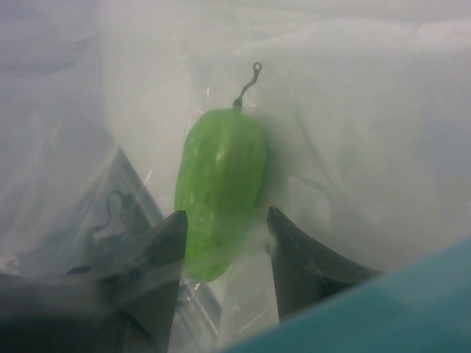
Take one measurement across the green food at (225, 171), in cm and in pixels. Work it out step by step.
Real size ≈ 5.3 cm
Edges: (181, 162), (264, 179)
Apparent size = √((264 - 181)² + (179 - 162)²) = 85 px
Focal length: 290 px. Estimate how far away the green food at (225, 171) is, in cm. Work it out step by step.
Distance = focal length × real size / apparent size = 290 × 5.3 / 85 = 18.1 cm
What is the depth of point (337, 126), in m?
0.13
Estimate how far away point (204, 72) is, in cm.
22.1
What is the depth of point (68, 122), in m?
0.53
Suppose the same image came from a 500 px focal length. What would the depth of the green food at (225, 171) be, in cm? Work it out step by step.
Distance = focal length × real size / apparent size = 500 × 5.3 / 85 = 31.2 cm
